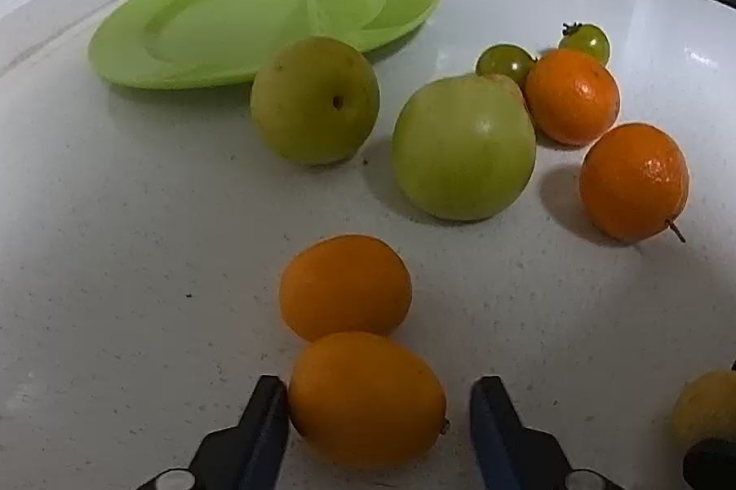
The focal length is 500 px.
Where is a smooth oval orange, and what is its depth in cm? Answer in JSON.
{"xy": [368, 404], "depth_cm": 10.5}
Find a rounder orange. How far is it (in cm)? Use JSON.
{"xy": [636, 169], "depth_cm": 14.5}
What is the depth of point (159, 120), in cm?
22.8
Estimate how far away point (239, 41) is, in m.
0.266
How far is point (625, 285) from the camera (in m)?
0.157
